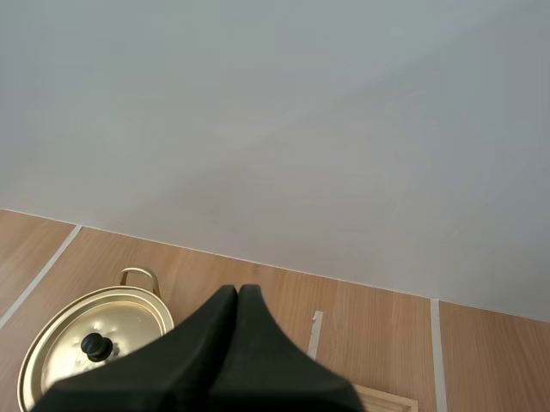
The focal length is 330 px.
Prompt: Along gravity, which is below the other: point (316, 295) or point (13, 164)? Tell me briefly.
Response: Of point (316, 295) and point (13, 164), point (316, 295) is lower.

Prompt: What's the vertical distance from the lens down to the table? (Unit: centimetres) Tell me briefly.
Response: The lens's height over the table is 46.3cm.

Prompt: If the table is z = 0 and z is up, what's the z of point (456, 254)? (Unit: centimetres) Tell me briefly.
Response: Measured up from the table, point (456, 254) is at 11.6cm.

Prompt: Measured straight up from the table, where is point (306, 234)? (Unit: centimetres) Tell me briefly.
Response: Point (306, 234) is 9.9cm above the table.

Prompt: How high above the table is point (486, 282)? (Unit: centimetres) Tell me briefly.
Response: Point (486, 282) is 6.9cm above the table.

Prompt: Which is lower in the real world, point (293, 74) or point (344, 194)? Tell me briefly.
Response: The one that's lower is point (344, 194).

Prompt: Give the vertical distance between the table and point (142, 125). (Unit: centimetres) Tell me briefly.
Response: Relative to the table, the height of point (142, 125) is 24.9cm.

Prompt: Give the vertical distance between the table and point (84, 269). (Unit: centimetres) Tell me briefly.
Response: Relative to the table, the height of point (84, 269) is 0.0cm.

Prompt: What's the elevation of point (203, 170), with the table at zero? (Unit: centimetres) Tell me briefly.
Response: Relative to the table, the height of point (203, 170) is 19.2cm.

